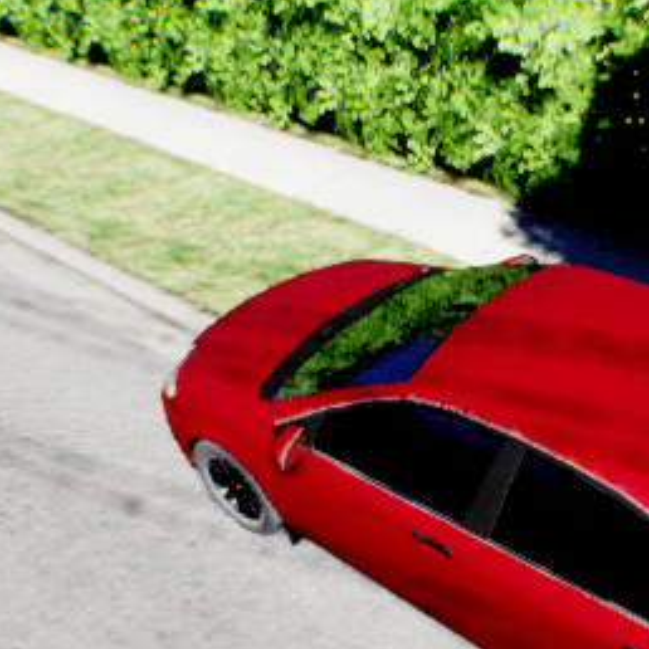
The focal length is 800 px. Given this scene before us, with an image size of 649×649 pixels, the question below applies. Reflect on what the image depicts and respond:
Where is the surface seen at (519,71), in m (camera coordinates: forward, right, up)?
(7.57, 1.80, 2.22)

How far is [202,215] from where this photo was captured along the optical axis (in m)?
8.51

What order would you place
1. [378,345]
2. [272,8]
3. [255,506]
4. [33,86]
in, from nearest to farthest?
[378,345] → [255,506] → [272,8] → [33,86]

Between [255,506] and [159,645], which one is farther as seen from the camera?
[255,506]

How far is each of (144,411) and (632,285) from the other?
12.2 ft

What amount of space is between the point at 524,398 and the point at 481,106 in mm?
5192

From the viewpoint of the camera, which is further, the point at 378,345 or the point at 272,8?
the point at 272,8

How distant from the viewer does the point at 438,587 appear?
3712 mm

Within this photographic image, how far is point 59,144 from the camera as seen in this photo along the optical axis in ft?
33.9

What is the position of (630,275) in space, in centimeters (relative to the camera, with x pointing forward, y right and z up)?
(689, 267, 40)

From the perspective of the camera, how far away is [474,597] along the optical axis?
3.53m

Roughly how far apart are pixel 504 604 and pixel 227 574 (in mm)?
1977

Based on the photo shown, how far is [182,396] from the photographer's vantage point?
4.90 metres

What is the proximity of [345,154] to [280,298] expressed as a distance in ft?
14.5

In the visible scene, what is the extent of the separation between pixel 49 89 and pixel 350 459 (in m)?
9.63

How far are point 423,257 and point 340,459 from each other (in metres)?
3.77

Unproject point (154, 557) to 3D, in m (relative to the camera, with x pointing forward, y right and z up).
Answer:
(4.96, -1.04, -1.47)

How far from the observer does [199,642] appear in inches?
173

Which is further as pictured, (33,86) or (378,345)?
(33,86)

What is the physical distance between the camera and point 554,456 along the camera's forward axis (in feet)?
10.4

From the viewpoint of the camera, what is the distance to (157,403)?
624cm

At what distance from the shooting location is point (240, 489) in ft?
16.1

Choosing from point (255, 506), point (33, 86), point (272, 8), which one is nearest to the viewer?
point (255, 506)
